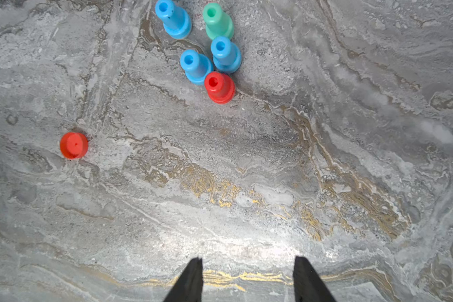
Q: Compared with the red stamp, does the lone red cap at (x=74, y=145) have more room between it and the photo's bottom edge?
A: no
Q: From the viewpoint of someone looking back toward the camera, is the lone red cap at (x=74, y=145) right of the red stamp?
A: yes
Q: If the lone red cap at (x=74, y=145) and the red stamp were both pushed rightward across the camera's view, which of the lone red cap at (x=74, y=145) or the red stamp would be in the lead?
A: the red stamp
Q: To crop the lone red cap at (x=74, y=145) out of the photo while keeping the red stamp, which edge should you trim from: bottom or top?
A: bottom
